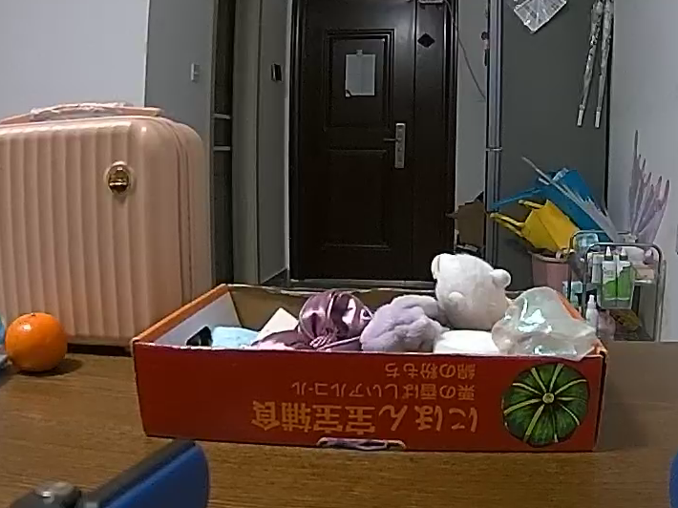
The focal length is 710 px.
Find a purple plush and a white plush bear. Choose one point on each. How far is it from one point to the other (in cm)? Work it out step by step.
Purple plush: at (400, 326), depth ≈ 50.8 cm
White plush bear: at (469, 286), depth ≈ 54.7 cm
Offset in the image plane ≈ 5.8 cm
Depth offset = 54.7 − 50.8 = 3.9 cm
Distance = √(offset in the image plane² + depth offset²) = √(5.8² + 3.9²) = 7.0 cm
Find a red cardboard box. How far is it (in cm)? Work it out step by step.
Pixel: (512, 403)
Edge pixels: (133, 357), (601, 385)
Size in the image = √((601 − 133)² + (385 − 357)²) = 469 px
True size ≈ 32.5 cm
Distance = focal length × true size / size in the image = 710 × 32.5 / 469 = 49.2 cm
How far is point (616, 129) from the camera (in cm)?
298.8
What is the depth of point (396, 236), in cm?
509.9
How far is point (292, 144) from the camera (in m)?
4.988
